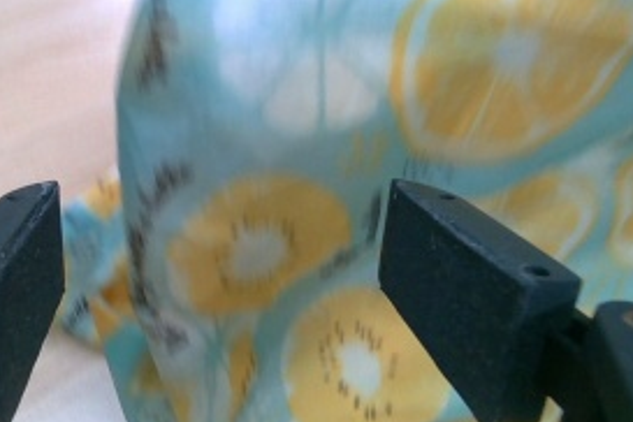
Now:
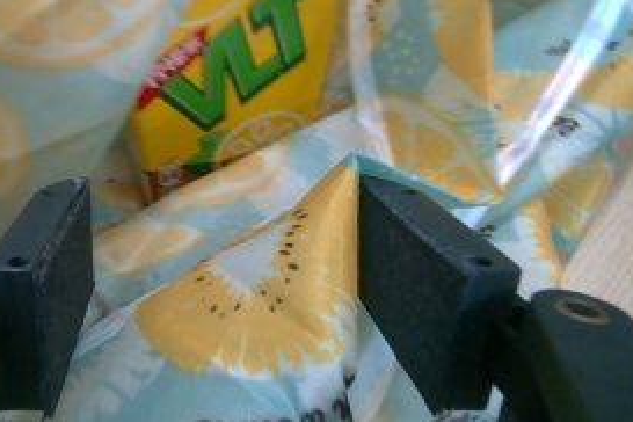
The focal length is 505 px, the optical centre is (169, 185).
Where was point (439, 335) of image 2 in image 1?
on the gripper
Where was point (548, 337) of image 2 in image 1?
on the gripper
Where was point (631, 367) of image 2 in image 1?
on the gripper
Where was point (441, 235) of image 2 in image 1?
on the gripper
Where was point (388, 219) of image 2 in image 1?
on the gripper
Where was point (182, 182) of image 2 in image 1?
hidden
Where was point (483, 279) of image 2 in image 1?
on the gripper
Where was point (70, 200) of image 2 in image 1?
on the gripper
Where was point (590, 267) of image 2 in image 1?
out of view
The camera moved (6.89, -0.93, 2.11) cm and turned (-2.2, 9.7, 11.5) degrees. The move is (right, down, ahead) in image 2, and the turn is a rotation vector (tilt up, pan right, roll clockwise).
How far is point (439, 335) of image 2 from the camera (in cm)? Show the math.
Match in image 1: it moves with the camera, so can't triangulate
Estimated depth ≈ 7.5 cm
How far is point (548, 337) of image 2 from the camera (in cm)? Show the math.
Match in image 1: it moves with the camera, so can't triangulate
Estimated depth ≈ 5.9 cm
